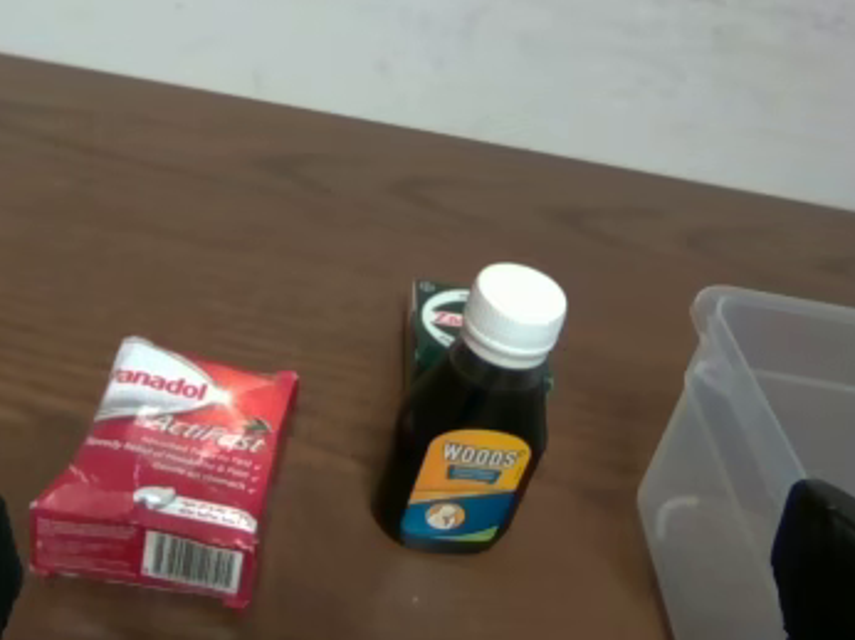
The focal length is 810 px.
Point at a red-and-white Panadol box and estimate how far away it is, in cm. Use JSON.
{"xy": [149, 512], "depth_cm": 24.6}
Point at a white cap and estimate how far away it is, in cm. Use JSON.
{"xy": [515, 307], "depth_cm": 24.5}
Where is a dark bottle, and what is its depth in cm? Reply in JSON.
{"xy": [473, 416], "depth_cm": 25.8}
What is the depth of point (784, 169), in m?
0.625
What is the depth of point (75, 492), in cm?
24.6
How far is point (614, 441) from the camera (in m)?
0.368
